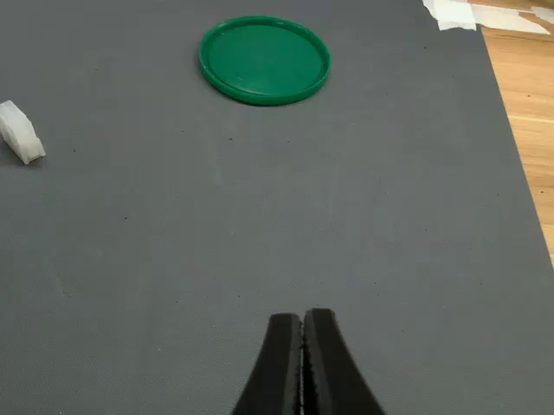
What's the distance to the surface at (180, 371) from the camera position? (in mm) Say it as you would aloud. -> Two hundred twenty-seven millimetres.
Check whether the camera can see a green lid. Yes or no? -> Yes.
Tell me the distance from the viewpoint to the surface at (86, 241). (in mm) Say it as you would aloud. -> Two hundred sixty-one millimetres.
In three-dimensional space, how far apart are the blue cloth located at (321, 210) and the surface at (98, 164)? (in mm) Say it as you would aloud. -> No blue cloth in view.
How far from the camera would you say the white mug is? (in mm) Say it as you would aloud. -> Not visible.
